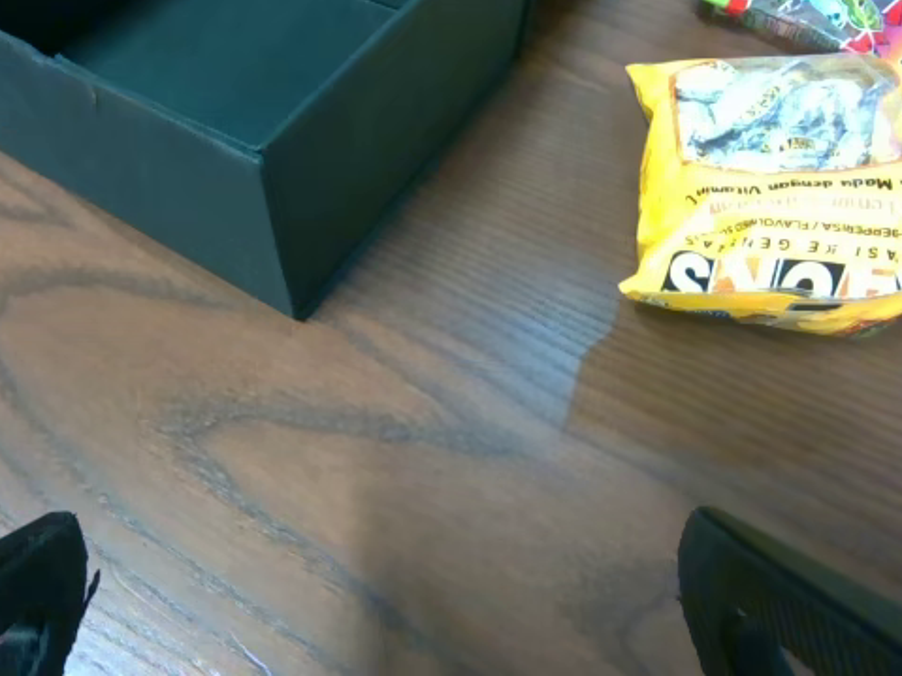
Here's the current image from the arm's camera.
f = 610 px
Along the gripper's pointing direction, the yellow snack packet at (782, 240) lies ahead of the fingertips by 111 mm.
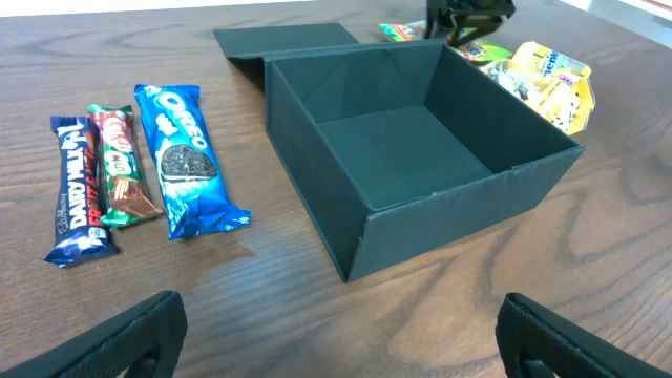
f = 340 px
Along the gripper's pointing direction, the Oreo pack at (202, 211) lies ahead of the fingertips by 133 mm.
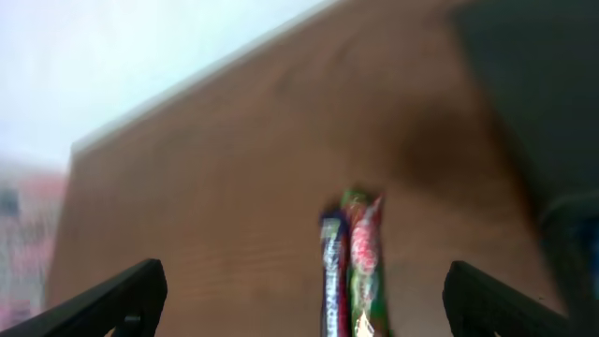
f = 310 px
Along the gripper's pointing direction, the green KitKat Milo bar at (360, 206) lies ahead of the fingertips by 170 mm.
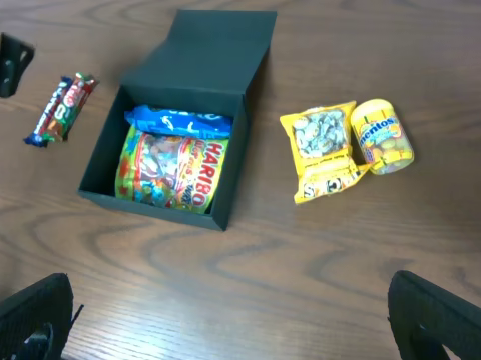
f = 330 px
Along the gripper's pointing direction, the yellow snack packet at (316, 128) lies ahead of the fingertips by 375 mm.
